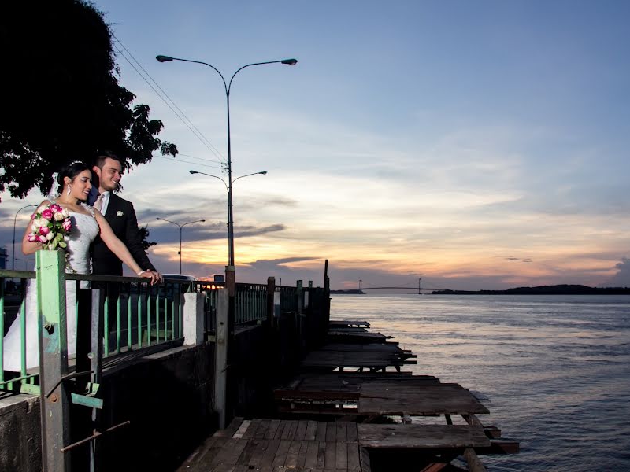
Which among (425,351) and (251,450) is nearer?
(251,450)

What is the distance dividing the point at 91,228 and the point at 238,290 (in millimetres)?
7517

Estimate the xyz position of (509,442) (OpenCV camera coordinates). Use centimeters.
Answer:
(288, 307, 888)

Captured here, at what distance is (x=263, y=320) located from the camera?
47.4ft

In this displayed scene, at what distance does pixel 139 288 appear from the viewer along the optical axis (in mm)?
5934

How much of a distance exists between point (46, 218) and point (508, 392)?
21803 millimetres

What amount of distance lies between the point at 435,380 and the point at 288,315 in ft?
18.8

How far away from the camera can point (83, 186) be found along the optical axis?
191 inches

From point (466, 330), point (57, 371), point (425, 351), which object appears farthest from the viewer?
point (466, 330)

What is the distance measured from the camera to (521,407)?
66.8ft

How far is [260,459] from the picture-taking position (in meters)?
6.94

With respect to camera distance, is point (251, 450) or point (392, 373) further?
point (392, 373)

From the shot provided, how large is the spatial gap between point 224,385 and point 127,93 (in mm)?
16542

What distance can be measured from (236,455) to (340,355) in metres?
12.9

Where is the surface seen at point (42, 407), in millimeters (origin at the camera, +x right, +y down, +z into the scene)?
(-1818, 1147, 4015)

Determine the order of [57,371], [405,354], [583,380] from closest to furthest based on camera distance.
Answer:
1. [57,371]
2. [405,354]
3. [583,380]

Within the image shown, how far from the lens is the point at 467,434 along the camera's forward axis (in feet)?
27.9

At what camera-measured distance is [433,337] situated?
5122 cm

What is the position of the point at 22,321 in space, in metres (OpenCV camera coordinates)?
(-2.07, 0.60, 4.26)

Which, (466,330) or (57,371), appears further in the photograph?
(466,330)

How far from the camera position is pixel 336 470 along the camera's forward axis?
6.57 m

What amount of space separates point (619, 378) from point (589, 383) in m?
2.64

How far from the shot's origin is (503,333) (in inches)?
2326
